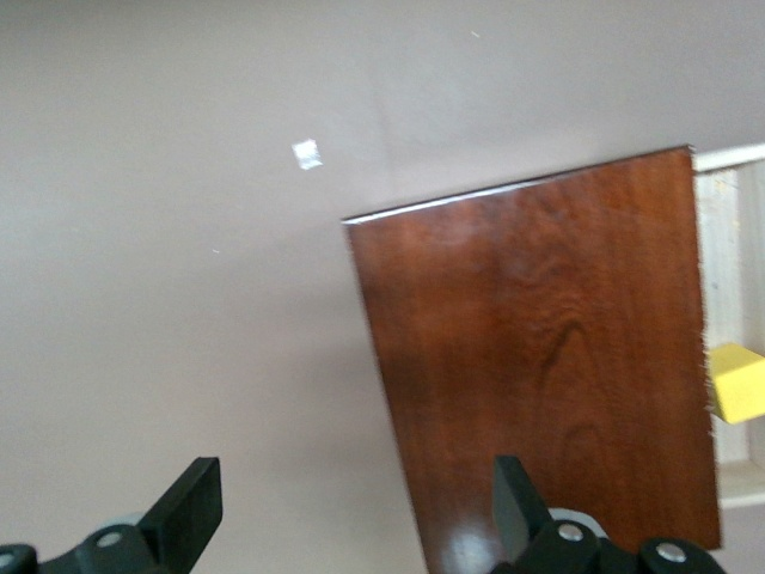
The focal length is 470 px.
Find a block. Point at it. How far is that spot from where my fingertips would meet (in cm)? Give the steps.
Where the fingertips would meet: pixel (357, 467), depth ≈ 16.4 cm
Block: pixel (739, 383), depth ≈ 40.6 cm
Ahead = object depth - fingertip depth = 40.6 - 16.4 = 24.2 cm
Right of the fingertips ≈ 32.3 cm
Down from the fingertips ≈ 1.8 cm
Straight-line distance = √(ahead² + right² + down²) = √(24.2² + 32.3² + 1.8²) = 40.4 cm
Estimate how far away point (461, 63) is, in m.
0.514
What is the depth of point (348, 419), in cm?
61.8
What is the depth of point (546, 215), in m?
0.340
